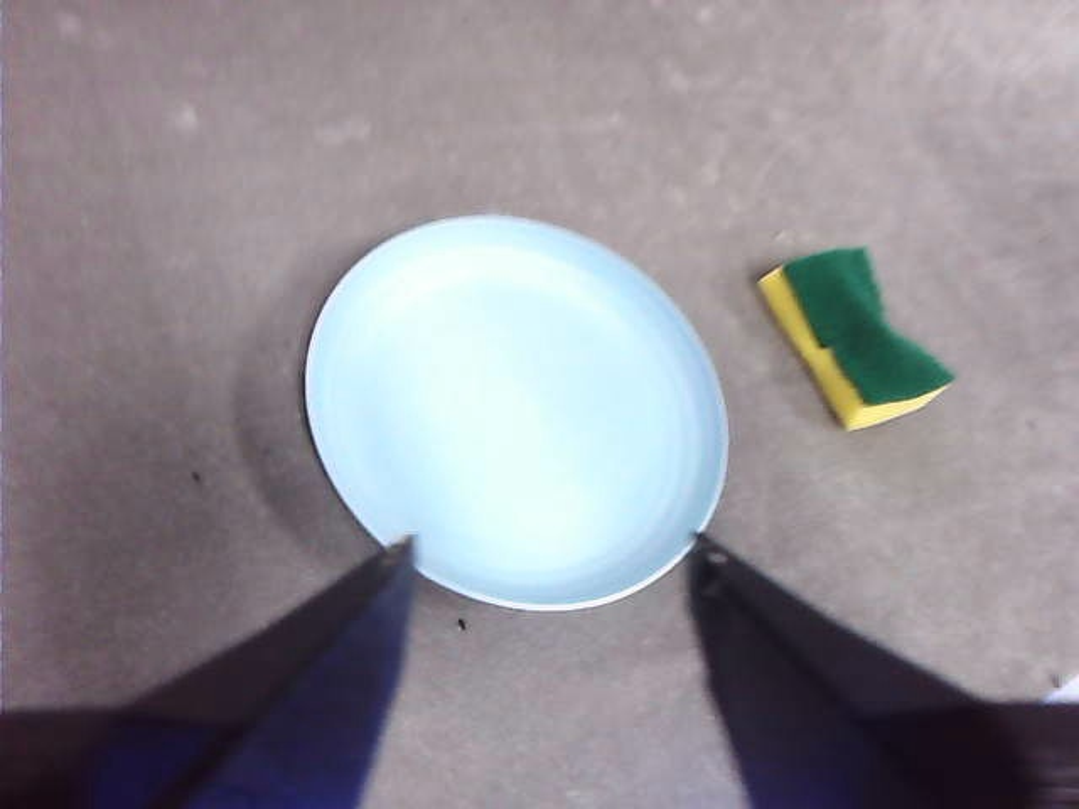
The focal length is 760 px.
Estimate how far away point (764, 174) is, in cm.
52.5
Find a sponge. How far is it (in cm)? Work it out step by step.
Location: (874, 375)
Edges: (807, 256), (906, 414)
Apparent span = sqrt((906 - 807)^2 + (414 - 256)^2) = 186 px
True span ≈ 10.9 cm
Distance from the camera = focal length * true span / apparent span = 760 * 10.9 / 186 = 44.5 cm
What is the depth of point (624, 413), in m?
0.392
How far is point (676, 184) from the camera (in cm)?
49.3
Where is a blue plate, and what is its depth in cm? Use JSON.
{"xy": [515, 400], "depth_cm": 37.7}
